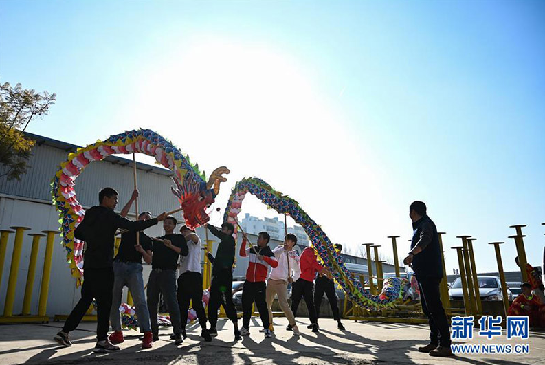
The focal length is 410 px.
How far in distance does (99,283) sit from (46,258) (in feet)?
18.1

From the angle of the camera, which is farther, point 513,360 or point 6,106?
point 6,106

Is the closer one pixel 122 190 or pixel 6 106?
pixel 6 106

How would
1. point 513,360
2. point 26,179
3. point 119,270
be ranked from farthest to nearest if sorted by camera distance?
point 26,179 → point 119,270 → point 513,360

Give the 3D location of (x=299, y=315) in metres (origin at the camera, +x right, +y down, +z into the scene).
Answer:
(0.98, 4.78, 14.72)

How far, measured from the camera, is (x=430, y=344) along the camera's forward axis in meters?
4.98

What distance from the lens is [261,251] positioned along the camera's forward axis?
22.3ft

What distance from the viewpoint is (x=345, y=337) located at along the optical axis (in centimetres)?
698

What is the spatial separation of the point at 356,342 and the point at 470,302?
5.14 metres

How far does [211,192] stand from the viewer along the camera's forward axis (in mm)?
6902

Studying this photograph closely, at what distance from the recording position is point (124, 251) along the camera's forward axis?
5.41 meters

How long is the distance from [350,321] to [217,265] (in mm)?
6854

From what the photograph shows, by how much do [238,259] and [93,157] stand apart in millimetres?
21450

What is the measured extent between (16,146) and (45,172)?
10.8ft

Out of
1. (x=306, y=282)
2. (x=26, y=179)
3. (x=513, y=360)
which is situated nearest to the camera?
(x=513, y=360)

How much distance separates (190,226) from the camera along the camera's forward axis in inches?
266

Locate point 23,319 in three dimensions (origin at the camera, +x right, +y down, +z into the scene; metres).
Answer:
(-5.17, 2.84, 8.53)

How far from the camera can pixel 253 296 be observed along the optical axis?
6.64 metres

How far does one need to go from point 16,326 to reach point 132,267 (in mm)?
4168

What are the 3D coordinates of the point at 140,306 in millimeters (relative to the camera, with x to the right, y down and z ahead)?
(-1679, 1574, 5226)

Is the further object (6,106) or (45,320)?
(6,106)

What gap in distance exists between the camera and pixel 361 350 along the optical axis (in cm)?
514

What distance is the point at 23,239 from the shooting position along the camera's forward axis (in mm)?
11417
